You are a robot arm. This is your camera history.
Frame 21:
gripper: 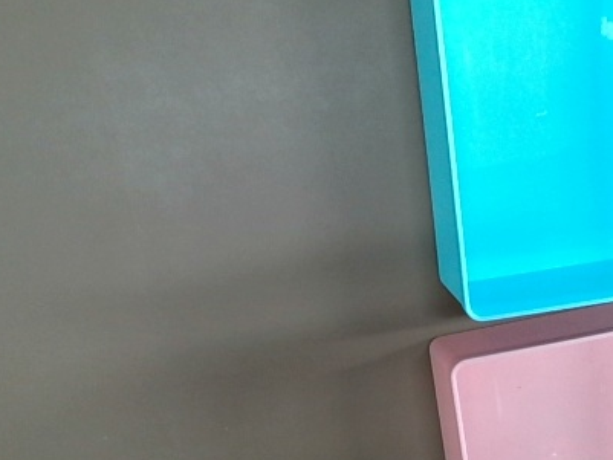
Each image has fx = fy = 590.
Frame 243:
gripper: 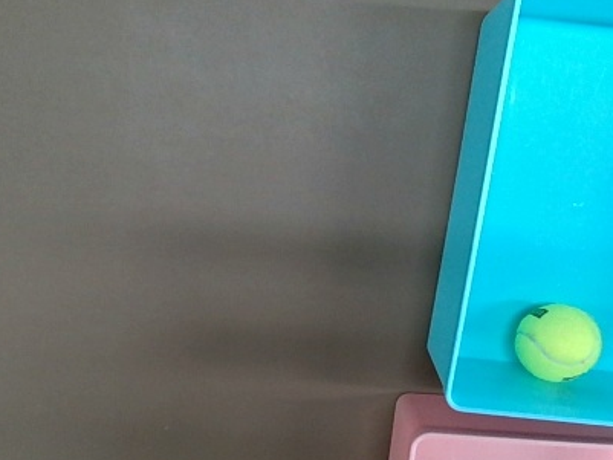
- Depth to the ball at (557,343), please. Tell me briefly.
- About 19.8 inches.
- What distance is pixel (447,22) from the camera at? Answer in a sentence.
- That's 20.3 inches.
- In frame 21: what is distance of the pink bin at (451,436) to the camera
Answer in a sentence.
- The camera is 21.8 inches from the pink bin at (451,436).
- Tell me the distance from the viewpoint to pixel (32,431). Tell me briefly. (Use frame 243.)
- About 21.5 inches from the camera.
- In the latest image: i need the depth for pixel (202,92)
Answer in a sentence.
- It's about 20.1 inches away.
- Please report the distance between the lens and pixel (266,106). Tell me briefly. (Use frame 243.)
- Approximately 20.3 inches.
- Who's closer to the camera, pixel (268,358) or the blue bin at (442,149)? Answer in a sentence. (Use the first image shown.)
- The blue bin at (442,149) is closer.
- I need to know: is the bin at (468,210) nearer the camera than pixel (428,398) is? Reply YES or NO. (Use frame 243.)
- YES
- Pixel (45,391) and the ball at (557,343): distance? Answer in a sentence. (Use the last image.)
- I'd say 18.3 inches.
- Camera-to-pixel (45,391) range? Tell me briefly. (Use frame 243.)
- About 21.3 inches.
